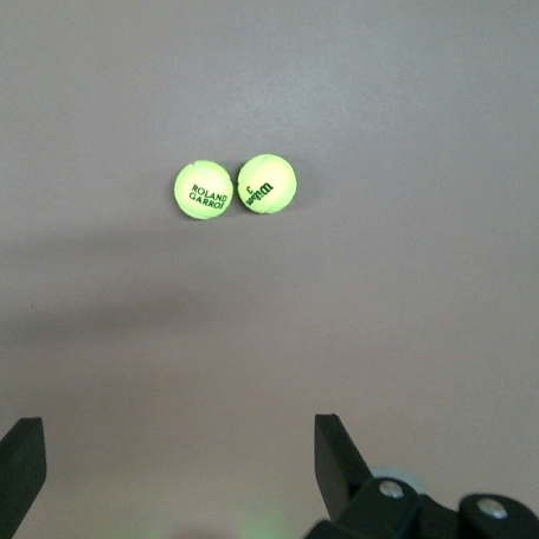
* **the tennis ball at pixel column 203, row 190 range from camera (cm):** 50.6
* **required jaw opening for the tennis ball at pixel column 203, row 190 (cm):** 6.5
